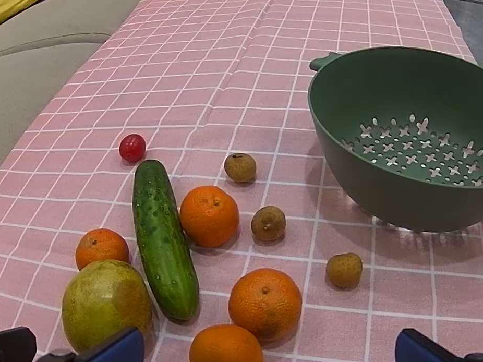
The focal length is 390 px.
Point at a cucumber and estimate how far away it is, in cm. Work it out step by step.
Location: (161, 241)
Edge pixels: (139, 247), (184, 235)
Span in pixels = sqrt((184 - 139)**2 + (247 - 235)**2) = 47 px
Actual span ~ 3.5 cm
Depth = focal length * actual span / span in pixels = 390 * 3.5 / 47 = 29.0 cm
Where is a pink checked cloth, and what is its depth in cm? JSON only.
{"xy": [205, 71], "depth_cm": 49.0}
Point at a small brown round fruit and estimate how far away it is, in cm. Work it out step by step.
Location: (269, 222)
Edge pixels: (268, 206), (268, 242)
Span in pixels = 242 - 206 = 36 px
Actual span ~ 2.7 cm
Depth = focal length * actual span / span in pixels = 390 * 2.7 / 36 = 29.2 cm
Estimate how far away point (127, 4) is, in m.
0.786
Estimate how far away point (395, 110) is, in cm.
37.6
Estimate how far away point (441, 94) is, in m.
0.351
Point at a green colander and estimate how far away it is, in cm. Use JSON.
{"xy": [425, 137], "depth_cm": 37.2}
